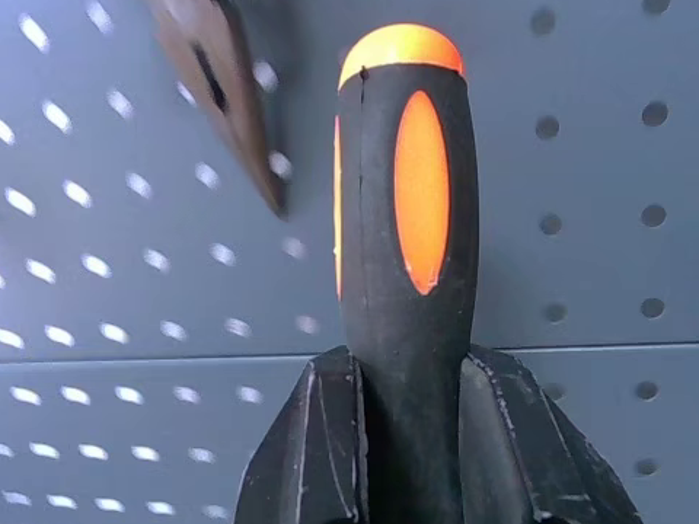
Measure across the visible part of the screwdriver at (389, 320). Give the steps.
True size ≈ 2.0 cm
Edge pixels: (344, 320), (471, 320)
Size in the image = 471 - 344 = 127 px
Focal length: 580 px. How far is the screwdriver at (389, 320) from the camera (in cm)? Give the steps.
Depth = focal length × true size / size in the image = 580 × 2.0 / 127 = 9.1 cm
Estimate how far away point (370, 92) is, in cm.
8.7
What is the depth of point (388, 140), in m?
0.09
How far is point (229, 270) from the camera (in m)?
0.18
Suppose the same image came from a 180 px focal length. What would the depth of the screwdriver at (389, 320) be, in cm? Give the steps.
Depth = focal length × true size / size in the image = 180 × 2.0 / 127 = 2.8 cm
